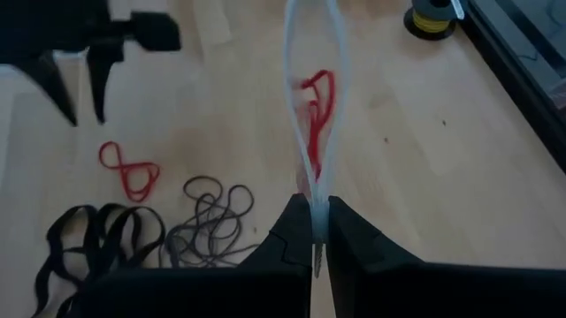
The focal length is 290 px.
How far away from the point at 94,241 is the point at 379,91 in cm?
35.1

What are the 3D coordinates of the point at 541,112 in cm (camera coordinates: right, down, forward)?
(28.0, -5.2, 31.0)

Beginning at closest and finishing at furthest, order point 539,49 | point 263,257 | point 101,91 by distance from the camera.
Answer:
point 263,257 → point 101,91 → point 539,49

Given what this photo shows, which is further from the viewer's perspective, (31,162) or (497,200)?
(31,162)

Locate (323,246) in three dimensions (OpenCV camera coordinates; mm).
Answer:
(12, 27, 90)

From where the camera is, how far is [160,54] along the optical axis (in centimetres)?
39.0

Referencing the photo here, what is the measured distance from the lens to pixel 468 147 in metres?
0.315

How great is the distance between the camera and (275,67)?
1.216 feet

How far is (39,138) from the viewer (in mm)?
349

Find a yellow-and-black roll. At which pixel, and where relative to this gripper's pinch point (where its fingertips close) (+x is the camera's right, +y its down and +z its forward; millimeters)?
(431, 18), offset (170, -195, 243)

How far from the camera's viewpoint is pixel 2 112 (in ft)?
1.204

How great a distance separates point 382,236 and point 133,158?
0.329 meters

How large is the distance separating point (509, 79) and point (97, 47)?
17.06 inches

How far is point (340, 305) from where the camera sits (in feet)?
0.243

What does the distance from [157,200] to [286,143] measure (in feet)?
0.503

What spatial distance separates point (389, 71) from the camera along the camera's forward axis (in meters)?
0.360

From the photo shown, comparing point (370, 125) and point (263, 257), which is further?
point (370, 125)

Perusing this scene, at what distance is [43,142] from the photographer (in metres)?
0.346
